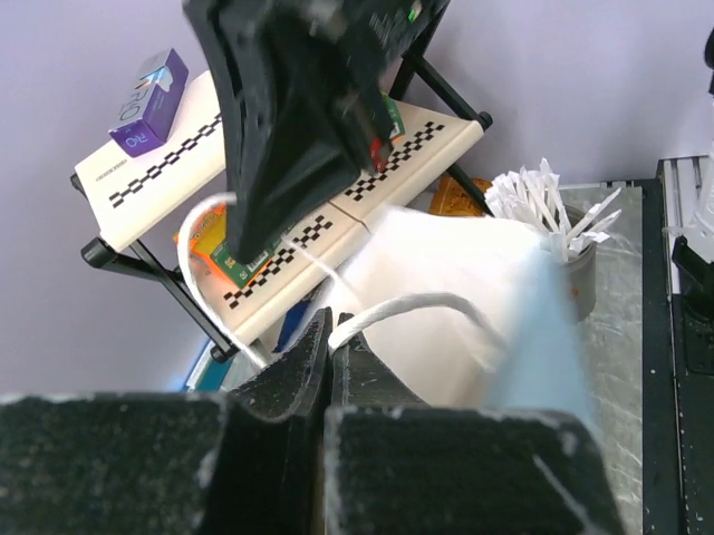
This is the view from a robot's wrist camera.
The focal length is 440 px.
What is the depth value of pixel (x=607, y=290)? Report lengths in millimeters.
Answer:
650 mm
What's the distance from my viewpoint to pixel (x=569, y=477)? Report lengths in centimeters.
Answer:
3.1 cm
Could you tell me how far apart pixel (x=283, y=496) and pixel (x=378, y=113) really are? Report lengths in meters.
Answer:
0.181 m
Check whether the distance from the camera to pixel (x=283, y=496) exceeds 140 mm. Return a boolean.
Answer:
false
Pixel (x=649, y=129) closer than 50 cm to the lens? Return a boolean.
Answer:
false
